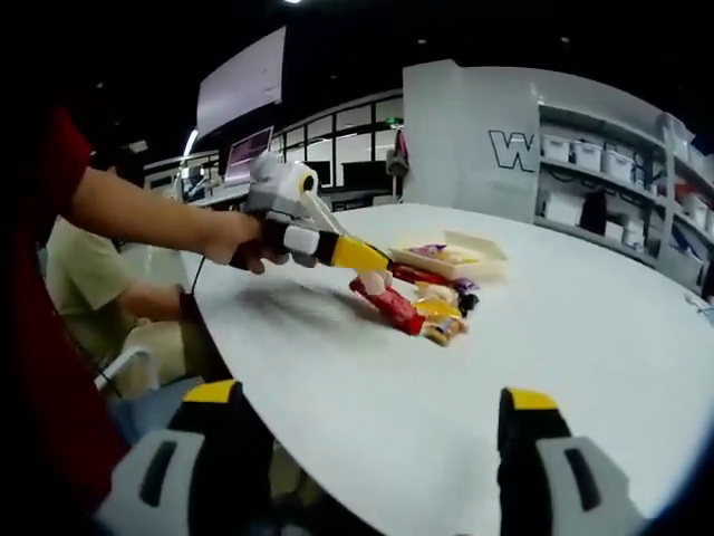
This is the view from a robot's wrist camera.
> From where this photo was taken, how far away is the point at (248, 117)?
Roughly 598 millimetres from the viewpoint.
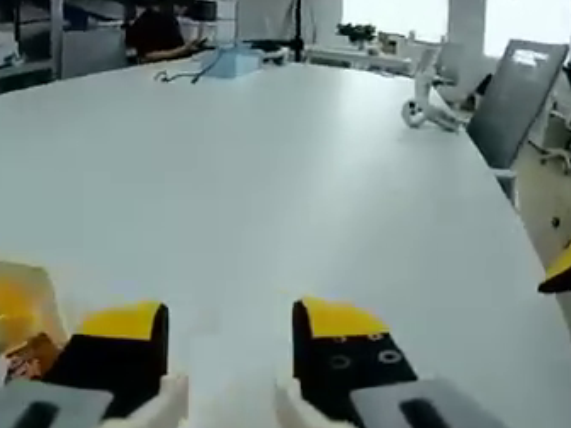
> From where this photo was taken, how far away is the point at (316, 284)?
Roughly 264 millimetres from the viewpoint.
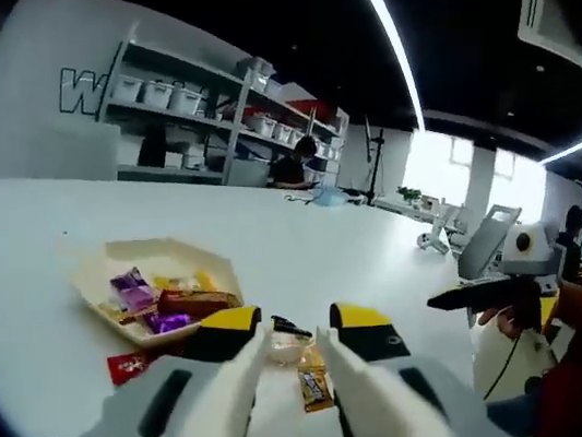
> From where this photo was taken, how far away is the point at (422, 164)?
Roughly 4630 millimetres from the viewpoint.
